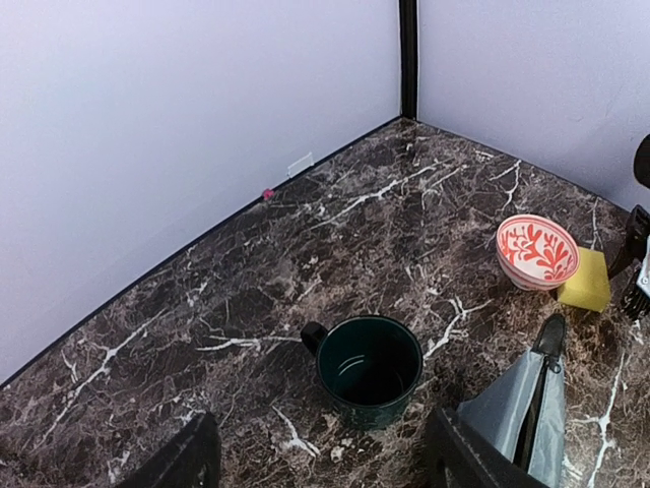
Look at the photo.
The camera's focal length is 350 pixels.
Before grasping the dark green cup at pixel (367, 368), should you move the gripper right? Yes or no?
yes
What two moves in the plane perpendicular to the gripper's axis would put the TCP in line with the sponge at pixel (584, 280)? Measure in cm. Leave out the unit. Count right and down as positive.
(33.4, 9.4)
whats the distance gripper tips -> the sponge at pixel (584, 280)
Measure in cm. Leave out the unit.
42.2
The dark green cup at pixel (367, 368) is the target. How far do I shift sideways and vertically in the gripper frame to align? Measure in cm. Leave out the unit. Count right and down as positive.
(4.8, 16.4)
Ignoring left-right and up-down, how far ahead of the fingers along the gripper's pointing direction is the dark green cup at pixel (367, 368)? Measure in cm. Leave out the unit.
19.6
